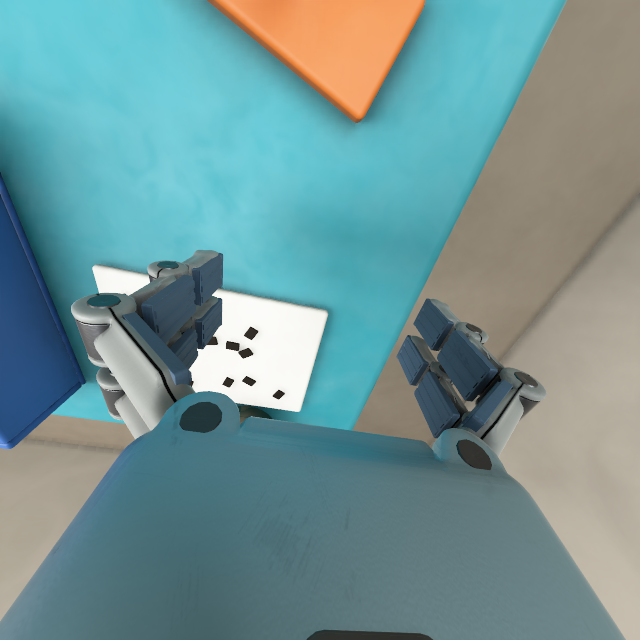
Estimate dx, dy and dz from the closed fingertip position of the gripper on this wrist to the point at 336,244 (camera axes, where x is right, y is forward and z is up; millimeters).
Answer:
(14, 59, 61)

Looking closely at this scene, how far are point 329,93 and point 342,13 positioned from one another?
0.105 feet

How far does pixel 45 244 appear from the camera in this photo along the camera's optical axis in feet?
0.680

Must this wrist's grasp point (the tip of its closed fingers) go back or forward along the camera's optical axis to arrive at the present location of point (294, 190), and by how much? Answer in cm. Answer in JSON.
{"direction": "forward", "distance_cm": 3.7}

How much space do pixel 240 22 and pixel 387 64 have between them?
85 mm

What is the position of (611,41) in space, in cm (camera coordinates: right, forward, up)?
(81.6, 66.1, 78.0)

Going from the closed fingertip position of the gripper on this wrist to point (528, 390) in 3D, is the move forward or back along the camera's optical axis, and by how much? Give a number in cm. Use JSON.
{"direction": "back", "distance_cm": 6.5}

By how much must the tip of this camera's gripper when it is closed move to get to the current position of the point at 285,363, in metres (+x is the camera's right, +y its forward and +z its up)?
(-0.040, 0.121, -0.055)

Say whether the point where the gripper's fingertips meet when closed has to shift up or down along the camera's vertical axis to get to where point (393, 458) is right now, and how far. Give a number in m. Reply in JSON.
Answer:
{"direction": "down", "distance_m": 0.035}

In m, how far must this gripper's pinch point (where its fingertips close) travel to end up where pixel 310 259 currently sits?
0.083

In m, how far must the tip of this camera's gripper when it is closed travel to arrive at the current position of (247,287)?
0.110

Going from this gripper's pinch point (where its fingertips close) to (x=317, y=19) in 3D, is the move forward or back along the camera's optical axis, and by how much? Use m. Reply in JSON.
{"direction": "back", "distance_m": 0.021}

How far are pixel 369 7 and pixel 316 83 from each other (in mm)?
40

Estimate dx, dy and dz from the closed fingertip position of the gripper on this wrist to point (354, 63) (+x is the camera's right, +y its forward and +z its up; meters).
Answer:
(0.019, -0.013, 0.142)

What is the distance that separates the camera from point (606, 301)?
89.1 cm

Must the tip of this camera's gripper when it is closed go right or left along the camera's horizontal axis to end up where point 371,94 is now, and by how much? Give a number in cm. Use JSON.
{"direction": "right", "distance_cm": 3.1}

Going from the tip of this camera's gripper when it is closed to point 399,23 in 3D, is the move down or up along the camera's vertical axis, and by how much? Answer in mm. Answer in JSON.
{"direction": "up", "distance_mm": 155}

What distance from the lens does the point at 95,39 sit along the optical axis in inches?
5.64

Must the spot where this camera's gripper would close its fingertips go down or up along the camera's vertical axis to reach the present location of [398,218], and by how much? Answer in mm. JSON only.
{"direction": "up", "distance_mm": 79}

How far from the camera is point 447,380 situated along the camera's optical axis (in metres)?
0.126
